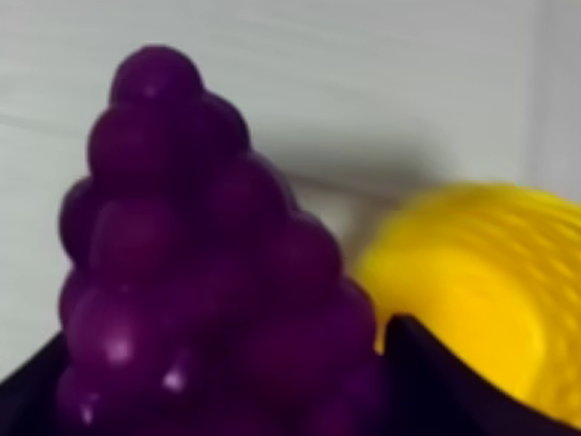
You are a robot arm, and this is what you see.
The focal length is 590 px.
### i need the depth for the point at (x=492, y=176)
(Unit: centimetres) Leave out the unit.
33.2

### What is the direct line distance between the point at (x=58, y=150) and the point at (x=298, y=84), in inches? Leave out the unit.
5.5

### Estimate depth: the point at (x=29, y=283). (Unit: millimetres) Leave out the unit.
293

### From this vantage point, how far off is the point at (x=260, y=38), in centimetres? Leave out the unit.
32.6

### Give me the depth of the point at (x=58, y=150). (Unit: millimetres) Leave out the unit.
304

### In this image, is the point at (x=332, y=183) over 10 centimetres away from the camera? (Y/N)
Y

